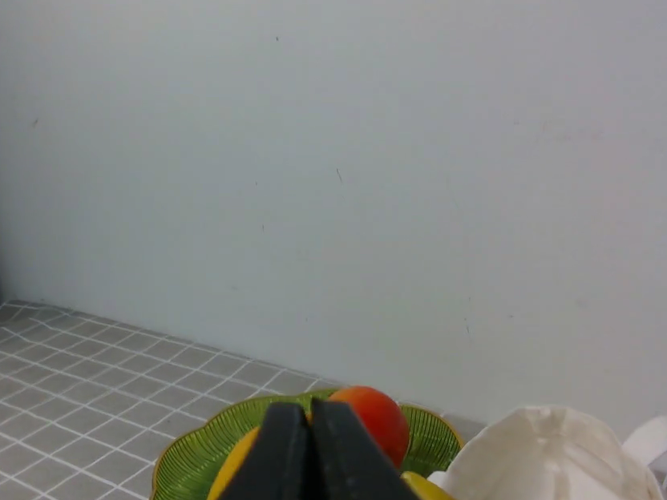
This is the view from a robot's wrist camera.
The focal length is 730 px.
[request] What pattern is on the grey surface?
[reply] It has a grid of pale lines, like tiles.
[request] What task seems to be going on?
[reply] A gripper seems to be reaching toward items in a green dish, perhaps to pick one up or place one.
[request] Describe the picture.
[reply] A dark gripper is over a green dish holding red and yellow items, beside a white object on a grey tiled surface with a plain pale wall behind.
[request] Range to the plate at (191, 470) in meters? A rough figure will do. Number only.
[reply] 0.60
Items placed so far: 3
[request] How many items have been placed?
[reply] 3 items
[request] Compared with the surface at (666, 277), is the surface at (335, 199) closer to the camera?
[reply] no
